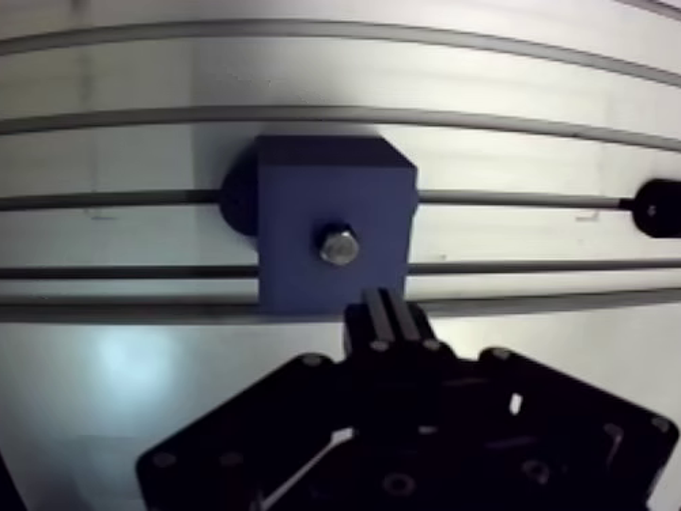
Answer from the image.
Estimate the true distance between the table @ x=124, y=375 and the blue block @ x=335, y=190. Spell it out.
=> twenty-one centimetres
Estimate the true distance between the spot at x=21, y=174 and the spot at x=490, y=310. Spell it out.
=> thirty-three centimetres
Estimate the true distance between the spot at x=243, y=48 and the spot at x=311, y=207. Spell it out.
=> eleven centimetres
Estimate the true distance between the spot at x=142, y=132 and the spot at x=343, y=142. Spell it out.
=> twelve centimetres
What depth would a depth sensor at the camera report for the table @ x=124, y=375? Spell it out.
=> thirty-three centimetres
distance camera the spot at x=490, y=310
Spell it out.
=> thirty-six centimetres
How far back from the lens is the blue block @ x=335, y=190? Spell it out.
=> twenty-four centimetres
From the camera, how far is the spot at x=343, y=142? Spell it out.
=> twenty-eight centimetres
